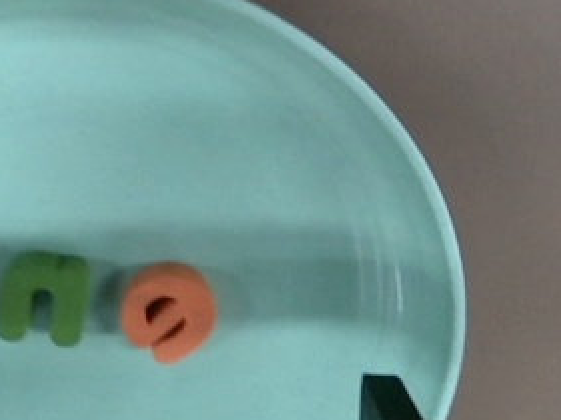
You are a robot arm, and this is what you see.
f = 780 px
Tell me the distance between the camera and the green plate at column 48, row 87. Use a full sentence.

The z-distance from the camera to the green plate at column 48, row 87 is 186 millimeters.

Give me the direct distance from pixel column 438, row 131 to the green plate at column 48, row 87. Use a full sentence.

The distance from pixel column 438, row 131 to the green plate at column 48, row 87 is 104 millimeters.

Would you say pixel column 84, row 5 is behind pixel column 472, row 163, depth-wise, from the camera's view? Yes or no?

No

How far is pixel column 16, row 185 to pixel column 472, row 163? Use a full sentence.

The vector from pixel column 16, row 185 to pixel column 472, row 163 has a length of 123 millimeters.

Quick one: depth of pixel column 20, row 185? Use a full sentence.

From the viewpoint of this photo, pixel column 20, row 185 is 196 millimeters away.

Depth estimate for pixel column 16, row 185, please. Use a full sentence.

The distance between the lens and pixel column 16, row 185 is 196 millimeters.

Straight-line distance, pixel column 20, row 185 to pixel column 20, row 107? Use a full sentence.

Pixel column 20, row 107 lies at a distance from pixel column 20, row 185 of about 21 millimeters.

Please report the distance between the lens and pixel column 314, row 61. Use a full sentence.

Relative to the camera, pixel column 314, row 61 sits at a depth of 175 millimeters.

